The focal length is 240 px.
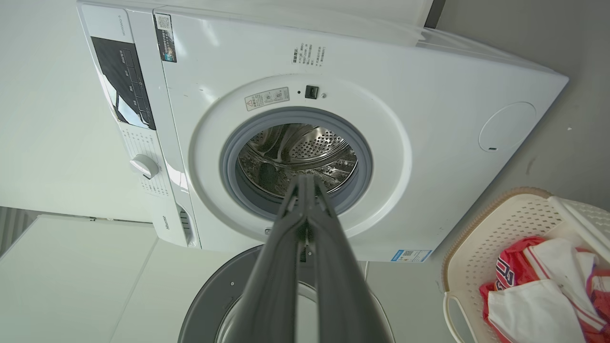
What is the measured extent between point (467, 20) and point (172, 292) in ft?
5.166

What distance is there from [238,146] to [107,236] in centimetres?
137.3

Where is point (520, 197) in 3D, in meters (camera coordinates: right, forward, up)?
(0.350, 0.366, -0.045)

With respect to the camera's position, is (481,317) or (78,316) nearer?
(481,317)

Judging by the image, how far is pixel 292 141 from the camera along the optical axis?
0.912 meters

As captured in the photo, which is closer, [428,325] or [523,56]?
[523,56]

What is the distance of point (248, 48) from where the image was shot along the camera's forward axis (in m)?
0.347

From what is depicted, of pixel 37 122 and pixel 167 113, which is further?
pixel 37 122

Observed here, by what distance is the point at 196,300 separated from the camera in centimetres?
55.0

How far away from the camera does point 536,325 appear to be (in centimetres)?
36.0

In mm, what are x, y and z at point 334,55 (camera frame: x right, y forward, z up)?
(48, 355, 172)

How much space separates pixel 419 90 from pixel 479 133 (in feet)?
0.563

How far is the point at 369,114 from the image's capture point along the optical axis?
439 mm

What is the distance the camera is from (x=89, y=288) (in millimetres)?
1061

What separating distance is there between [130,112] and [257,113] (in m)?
0.232

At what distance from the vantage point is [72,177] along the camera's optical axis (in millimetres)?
1213

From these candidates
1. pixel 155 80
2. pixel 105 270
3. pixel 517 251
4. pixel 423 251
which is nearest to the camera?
pixel 155 80

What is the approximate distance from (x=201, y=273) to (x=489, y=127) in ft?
4.309

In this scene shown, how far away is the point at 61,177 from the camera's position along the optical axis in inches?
47.69

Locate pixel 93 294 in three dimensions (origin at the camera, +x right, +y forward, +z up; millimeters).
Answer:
(-962, 1043, -576)

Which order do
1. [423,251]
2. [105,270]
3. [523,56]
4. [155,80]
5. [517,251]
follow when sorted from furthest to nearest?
[105,270] > [423,251] > [523,56] > [517,251] > [155,80]

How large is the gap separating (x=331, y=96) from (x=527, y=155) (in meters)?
0.448

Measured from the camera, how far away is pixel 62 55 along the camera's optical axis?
0.845 meters
